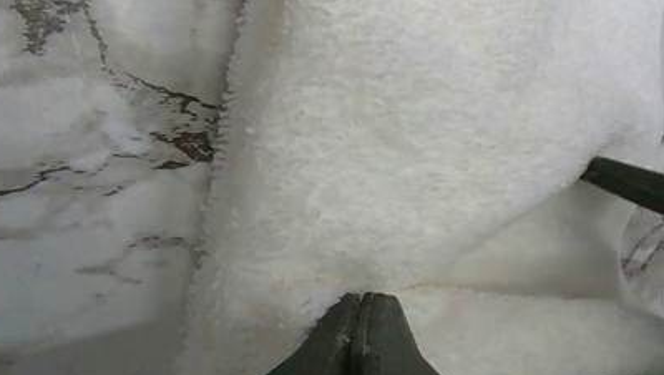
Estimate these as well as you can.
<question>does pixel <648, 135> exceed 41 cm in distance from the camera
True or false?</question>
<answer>False.</answer>
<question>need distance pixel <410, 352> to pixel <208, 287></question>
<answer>4.4 cm.</answer>
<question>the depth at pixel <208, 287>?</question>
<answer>13.3 cm.</answer>
